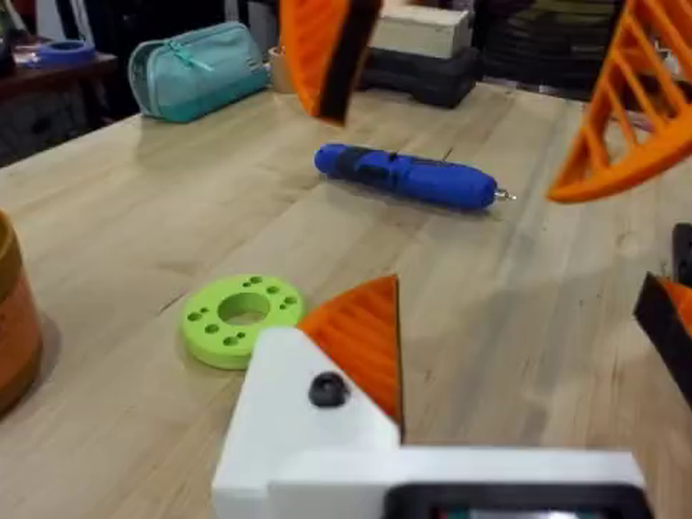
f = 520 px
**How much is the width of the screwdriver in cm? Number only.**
5.0

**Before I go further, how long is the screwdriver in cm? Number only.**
23.0

